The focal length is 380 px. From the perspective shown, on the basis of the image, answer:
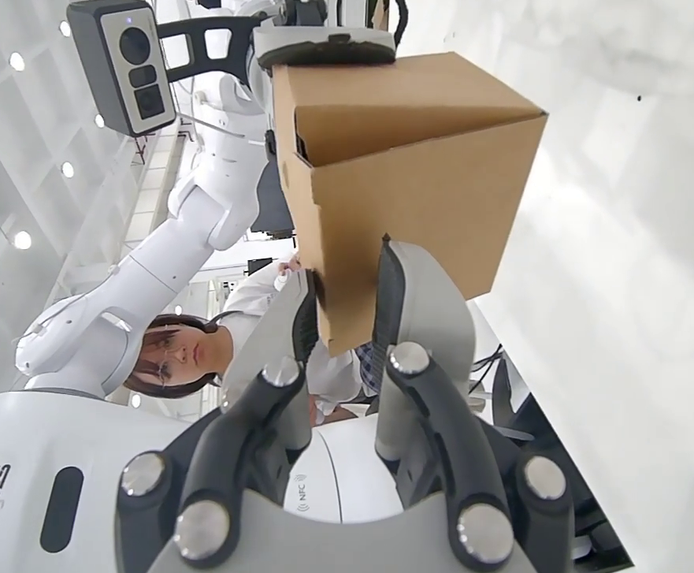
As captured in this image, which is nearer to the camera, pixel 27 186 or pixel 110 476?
pixel 110 476

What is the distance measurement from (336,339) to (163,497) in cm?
9.1

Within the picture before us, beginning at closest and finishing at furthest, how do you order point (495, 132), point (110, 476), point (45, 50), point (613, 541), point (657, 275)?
point (495, 132)
point (657, 275)
point (110, 476)
point (613, 541)
point (45, 50)

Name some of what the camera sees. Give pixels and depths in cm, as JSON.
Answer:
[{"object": "carton", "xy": [420, 154], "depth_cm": 11.6}]

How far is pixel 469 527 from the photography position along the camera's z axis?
0.188 ft

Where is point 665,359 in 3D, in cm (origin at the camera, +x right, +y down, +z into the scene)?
(19.5, 4.5, 21.1)

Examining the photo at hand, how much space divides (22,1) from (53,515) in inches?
236.49

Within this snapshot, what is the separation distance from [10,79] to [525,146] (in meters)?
5.665

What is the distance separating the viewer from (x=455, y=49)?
374 mm

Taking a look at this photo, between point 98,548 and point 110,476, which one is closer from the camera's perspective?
point 98,548

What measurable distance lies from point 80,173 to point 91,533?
591.0cm

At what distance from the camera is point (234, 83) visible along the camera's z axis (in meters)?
0.336

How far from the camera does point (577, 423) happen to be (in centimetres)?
30.5

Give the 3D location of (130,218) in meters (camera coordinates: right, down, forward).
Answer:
(-3.216, -1.010, 5.675)

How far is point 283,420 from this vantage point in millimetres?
82

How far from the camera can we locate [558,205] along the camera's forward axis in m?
0.279

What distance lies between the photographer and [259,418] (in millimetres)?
78

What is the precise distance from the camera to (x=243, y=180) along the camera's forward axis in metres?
0.461
